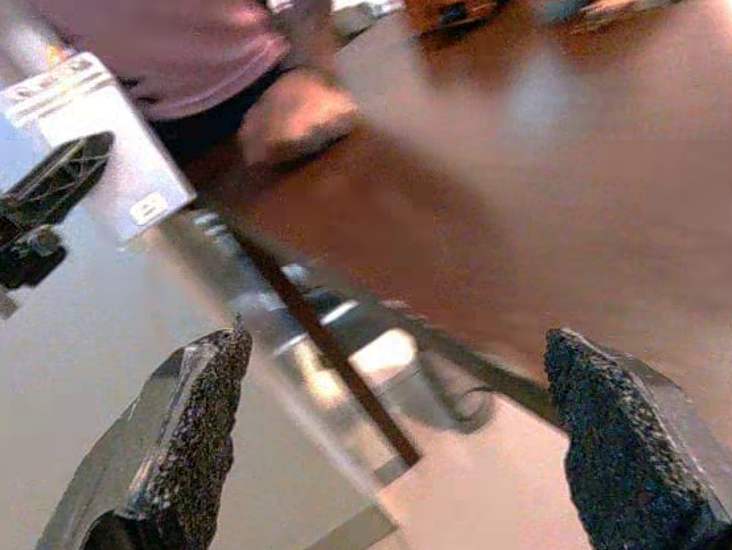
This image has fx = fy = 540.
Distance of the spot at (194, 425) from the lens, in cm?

I'd say 8.1 cm.

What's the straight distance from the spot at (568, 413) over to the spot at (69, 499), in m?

0.086 m

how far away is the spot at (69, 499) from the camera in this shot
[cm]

Somewhere near 7.0 cm.

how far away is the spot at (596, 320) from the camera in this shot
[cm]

About 23.1 cm.

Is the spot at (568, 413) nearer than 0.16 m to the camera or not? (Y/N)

Y

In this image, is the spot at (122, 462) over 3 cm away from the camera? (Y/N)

Y

